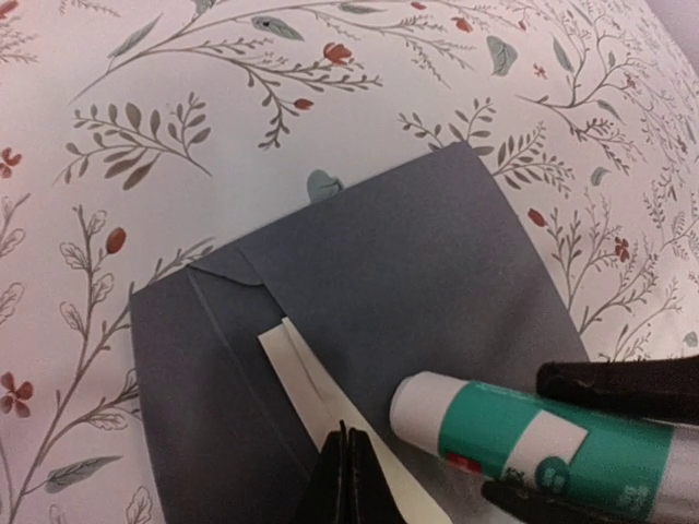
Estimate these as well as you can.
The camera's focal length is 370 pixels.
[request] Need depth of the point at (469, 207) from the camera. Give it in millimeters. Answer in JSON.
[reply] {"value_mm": 126}
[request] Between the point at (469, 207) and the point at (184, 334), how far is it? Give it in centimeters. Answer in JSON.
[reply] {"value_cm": 10}
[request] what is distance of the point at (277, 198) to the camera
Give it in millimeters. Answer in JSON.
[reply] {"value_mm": 110}
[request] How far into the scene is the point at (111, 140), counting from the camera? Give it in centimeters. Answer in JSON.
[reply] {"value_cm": 10}
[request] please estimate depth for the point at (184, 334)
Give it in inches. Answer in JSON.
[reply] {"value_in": 4}
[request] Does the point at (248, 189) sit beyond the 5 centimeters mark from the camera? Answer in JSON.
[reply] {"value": true}
